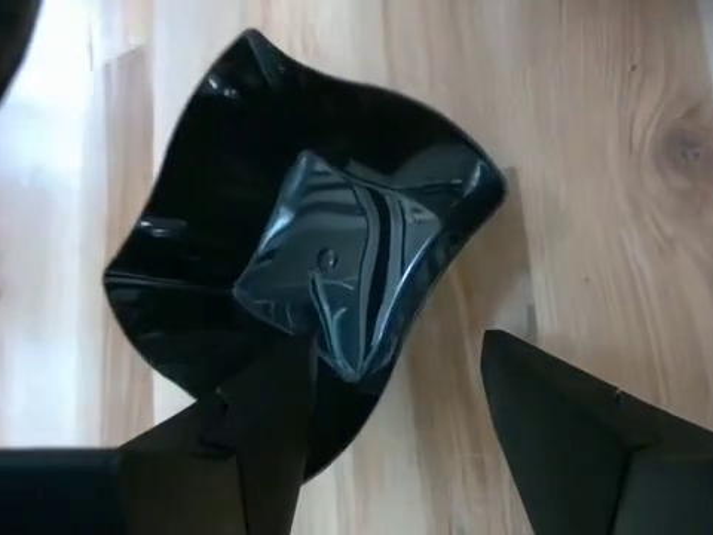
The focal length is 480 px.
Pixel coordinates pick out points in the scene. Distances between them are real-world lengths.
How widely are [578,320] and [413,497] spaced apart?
61 mm

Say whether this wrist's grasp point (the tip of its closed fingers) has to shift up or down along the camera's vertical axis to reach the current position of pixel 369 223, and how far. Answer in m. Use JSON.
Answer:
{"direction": "up", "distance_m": 0.031}

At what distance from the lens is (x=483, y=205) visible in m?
0.108

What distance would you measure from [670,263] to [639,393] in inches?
1.14

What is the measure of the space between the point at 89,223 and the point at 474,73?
158 millimetres

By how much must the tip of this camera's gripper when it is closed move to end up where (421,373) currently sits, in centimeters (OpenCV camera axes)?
(0.7, 0.8, 1.7)

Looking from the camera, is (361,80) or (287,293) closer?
(287,293)

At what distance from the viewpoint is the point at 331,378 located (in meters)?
0.113

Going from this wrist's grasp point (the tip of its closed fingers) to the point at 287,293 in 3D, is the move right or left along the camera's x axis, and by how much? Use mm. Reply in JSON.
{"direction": "left", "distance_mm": 28}

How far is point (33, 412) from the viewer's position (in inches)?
7.80

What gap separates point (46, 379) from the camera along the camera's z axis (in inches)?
7.73

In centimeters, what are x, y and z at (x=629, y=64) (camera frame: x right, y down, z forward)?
(6.4, -4.8, 11.2)

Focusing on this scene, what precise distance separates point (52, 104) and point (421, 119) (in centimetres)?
18.8

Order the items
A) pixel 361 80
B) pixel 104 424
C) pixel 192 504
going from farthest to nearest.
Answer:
pixel 104 424 > pixel 361 80 > pixel 192 504

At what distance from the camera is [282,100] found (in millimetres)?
122

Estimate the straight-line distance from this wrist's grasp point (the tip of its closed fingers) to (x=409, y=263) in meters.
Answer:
0.021

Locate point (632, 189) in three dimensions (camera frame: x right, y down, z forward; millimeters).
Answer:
(63, -18, 109)

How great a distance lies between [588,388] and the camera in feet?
0.247

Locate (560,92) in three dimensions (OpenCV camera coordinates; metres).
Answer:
(0.050, -0.043, 0.118)

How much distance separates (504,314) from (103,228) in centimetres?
15.7

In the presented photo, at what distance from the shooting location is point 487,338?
0.104 m

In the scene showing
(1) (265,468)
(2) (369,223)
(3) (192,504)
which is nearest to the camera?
(3) (192,504)

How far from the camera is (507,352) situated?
9.2cm

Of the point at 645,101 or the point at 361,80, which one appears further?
the point at 361,80

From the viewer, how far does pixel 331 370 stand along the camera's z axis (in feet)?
0.370

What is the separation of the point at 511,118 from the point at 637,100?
28mm
